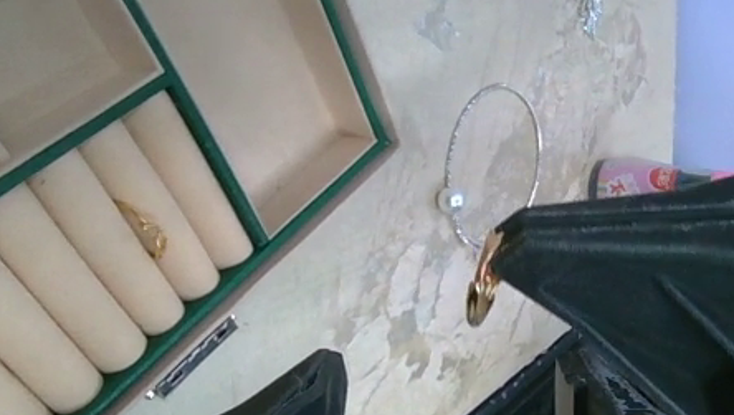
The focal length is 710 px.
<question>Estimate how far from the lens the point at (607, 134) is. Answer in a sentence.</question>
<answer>In camera coordinates, the point at (607, 134) has a depth of 55.7 centimetres.</answer>
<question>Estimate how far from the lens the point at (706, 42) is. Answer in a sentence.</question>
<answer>In camera coordinates, the point at (706, 42) has a depth of 66.3 centimetres.</answer>
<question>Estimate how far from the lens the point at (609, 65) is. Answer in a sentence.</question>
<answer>In camera coordinates, the point at (609, 65) has a depth of 53.9 centimetres.</answer>
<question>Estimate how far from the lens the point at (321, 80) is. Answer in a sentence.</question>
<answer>In camera coordinates, the point at (321, 80) has a depth of 27.8 centimetres.</answer>
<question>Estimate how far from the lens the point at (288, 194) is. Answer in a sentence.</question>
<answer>In camera coordinates, the point at (288, 194) has a depth of 26.6 centimetres.</answer>
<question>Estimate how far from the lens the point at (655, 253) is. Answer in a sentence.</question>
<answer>In camera coordinates, the point at (655, 253) has a depth of 14.4 centimetres.</answer>
